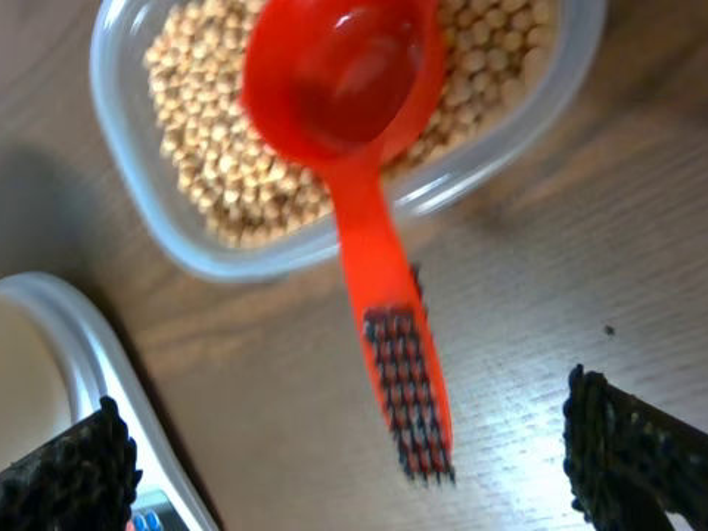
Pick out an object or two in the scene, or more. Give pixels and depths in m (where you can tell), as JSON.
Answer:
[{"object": "red scoop", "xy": [351, 89], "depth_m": 0.160}, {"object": "beans", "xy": [211, 118], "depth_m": 0.178}, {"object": "clear tub", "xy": [161, 221]}]

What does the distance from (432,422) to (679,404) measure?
11.4cm

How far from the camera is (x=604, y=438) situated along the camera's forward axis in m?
0.079

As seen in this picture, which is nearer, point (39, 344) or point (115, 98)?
point (115, 98)

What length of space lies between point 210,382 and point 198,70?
17.8 cm

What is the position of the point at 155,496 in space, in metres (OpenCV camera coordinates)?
(-0.123, 0.143, 0.290)

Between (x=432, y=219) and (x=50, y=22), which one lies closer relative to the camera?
(x=432, y=219)

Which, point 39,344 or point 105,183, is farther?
point 105,183

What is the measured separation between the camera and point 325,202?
16.7cm

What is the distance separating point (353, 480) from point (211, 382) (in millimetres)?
98

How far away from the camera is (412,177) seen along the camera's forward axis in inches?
5.56

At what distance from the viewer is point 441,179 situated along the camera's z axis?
13.6 cm

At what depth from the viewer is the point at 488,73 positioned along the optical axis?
14.0 centimetres

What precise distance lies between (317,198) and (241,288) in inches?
4.22

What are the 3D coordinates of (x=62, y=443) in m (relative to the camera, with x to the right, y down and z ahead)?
(-0.049, 0.030, 0.077)

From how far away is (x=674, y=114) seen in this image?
6.62 inches

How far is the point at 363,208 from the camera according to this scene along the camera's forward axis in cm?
13.9

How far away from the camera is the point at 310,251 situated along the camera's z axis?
0.156 meters
